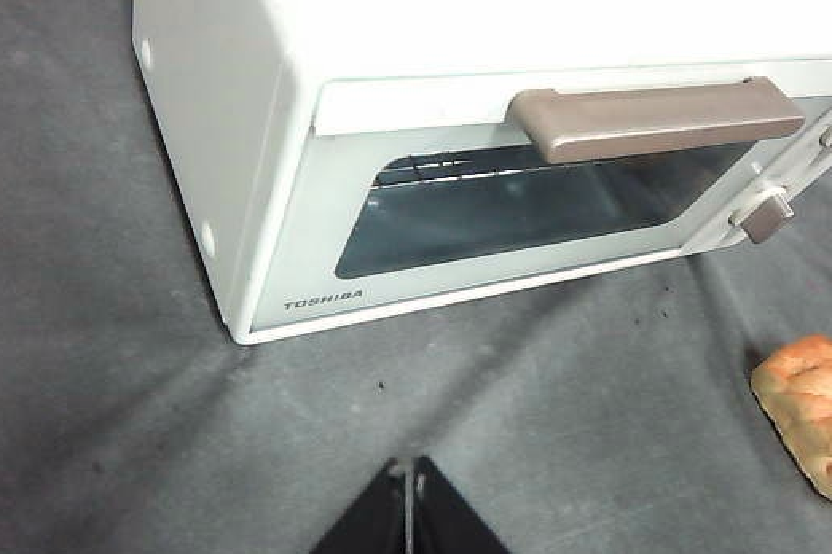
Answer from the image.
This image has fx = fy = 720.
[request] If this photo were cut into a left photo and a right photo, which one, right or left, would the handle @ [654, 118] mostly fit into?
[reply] right
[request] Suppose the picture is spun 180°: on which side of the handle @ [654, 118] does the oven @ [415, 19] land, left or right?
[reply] right
